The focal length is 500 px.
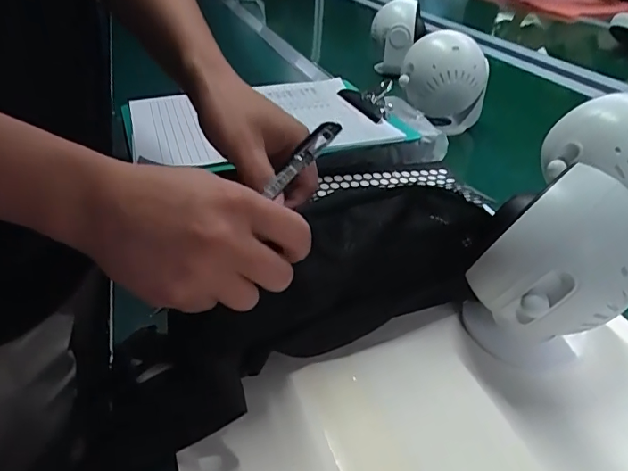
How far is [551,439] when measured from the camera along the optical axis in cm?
30.7

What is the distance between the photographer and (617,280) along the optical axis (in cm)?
29.3

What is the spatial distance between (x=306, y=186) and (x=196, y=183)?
13.2 centimetres

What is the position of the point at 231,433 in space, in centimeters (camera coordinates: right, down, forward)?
(-4.9, 11.9, 29.6)

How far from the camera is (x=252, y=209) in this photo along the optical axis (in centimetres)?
25.8

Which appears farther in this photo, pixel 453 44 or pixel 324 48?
pixel 324 48

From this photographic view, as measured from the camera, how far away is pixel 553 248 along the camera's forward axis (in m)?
0.292

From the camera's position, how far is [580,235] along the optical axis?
291mm

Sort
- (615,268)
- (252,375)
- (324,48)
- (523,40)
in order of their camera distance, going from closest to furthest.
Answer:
(615,268) → (252,375) → (523,40) → (324,48)

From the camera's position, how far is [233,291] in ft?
0.879

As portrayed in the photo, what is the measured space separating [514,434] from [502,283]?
0.094m

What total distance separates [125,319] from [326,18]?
6.537 ft

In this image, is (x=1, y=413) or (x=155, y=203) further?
(x=1, y=413)

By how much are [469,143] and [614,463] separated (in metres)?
0.522

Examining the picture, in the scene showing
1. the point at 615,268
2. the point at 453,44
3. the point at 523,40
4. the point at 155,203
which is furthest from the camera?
the point at 523,40

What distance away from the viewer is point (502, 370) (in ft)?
1.137

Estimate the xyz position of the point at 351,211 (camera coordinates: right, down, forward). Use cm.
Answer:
(2.6, -1.7, 35.3)

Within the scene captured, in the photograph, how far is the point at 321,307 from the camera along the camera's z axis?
334 mm

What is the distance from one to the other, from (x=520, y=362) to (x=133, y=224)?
275 mm

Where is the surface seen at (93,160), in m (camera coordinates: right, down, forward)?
(-0.117, -0.040, 0.264)

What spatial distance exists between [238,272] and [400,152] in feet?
1.183

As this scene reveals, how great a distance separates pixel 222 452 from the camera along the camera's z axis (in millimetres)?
290

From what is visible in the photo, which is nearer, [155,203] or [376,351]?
[155,203]
